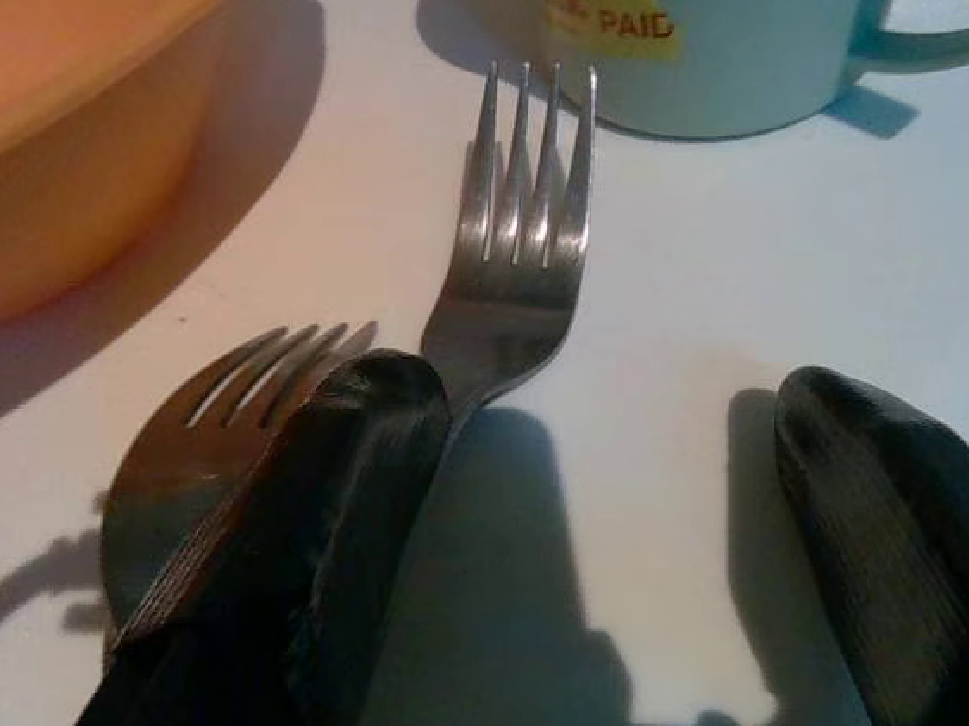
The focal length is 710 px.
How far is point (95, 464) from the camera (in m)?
0.114
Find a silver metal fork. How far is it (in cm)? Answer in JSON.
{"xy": [499, 321], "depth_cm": 12.1}
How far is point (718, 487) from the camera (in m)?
0.103
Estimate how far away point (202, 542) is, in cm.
6.4
